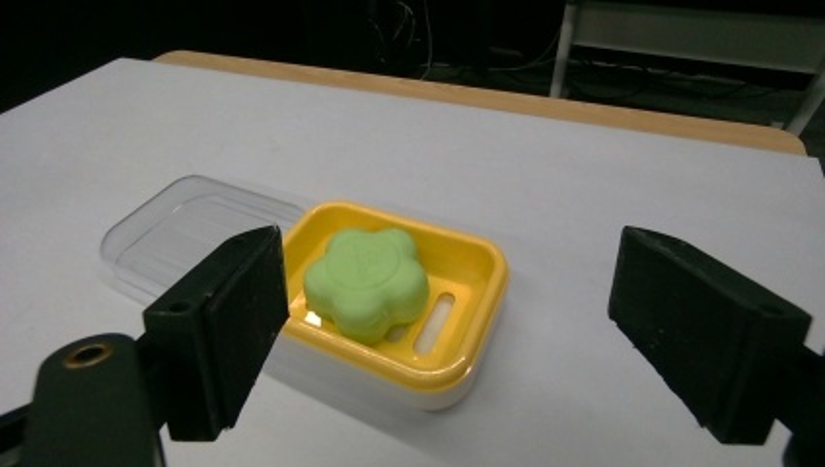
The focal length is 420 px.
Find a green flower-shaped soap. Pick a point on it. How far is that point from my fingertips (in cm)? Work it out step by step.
Where the fingertips would meet: pixel (444, 265), depth ≈ 11.2 cm
Green flower-shaped soap: pixel (364, 283), depth ≈ 20.7 cm
Ahead = object depth - fingertip depth = 20.7 - 11.2 = 9.5 cm
Right of the fingertips ≈ -3.1 cm
Down from the fingertips ≈ 1.5 cm
Straight-line distance = √(ahead² + right² + down²) = √(9.5² + (-3.1)² + 1.5²) = 10.1 cm
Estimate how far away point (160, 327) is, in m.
0.065
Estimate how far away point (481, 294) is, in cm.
23.3
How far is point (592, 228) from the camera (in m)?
0.285
